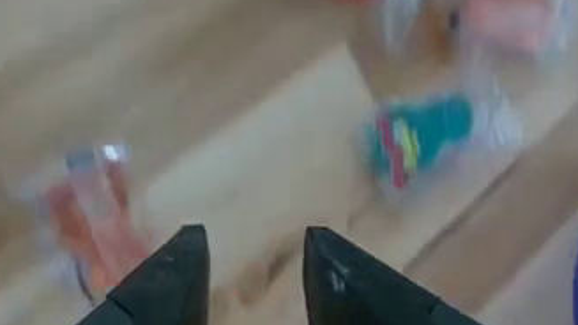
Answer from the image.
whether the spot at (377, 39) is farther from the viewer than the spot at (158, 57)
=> Yes
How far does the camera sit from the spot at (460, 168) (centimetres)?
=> About 25.0 cm
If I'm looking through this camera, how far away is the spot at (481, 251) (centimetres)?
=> About 25.9 cm
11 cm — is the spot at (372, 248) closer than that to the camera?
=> No
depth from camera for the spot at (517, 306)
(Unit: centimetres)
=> About 27.2 cm
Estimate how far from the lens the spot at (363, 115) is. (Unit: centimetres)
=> About 22.3 cm
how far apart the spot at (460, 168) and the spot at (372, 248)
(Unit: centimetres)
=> About 5.4 cm
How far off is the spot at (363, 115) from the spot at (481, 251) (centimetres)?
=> About 8.6 cm
